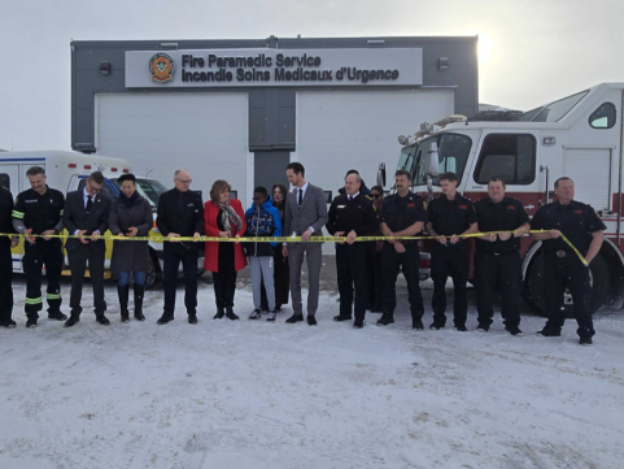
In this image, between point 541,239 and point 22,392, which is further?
point 541,239

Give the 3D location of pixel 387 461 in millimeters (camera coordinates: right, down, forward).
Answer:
(436, 1352, 3192)

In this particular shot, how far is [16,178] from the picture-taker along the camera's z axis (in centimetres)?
888

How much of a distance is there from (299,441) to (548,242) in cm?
427

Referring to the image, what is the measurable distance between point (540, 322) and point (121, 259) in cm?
552

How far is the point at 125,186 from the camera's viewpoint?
6.24 metres

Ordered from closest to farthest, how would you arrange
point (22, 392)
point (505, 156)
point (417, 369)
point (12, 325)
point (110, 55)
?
1. point (22, 392)
2. point (417, 369)
3. point (12, 325)
4. point (505, 156)
5. point (110, 55)

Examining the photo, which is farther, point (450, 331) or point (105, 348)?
point (450, 331)

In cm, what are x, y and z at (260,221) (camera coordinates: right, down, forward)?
(-69, -17, 667)

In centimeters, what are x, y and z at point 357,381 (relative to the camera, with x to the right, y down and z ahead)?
(37, 125, 452)

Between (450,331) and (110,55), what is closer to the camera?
(450,331)

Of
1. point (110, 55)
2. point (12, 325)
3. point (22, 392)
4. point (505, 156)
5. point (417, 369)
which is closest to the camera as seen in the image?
point (22, 392)

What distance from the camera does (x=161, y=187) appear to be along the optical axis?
10.6 m

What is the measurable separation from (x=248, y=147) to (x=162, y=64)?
3.87m

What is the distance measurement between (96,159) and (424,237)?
21.6 ft

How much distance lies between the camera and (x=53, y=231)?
6.23 metres

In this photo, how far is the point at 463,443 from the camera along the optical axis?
3.49m

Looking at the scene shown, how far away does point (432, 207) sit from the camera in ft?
21.2

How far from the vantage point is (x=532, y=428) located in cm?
381

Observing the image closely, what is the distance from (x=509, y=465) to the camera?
325 centimetres

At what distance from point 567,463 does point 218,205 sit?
459cm

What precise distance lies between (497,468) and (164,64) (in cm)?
1562

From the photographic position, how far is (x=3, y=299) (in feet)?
19.6
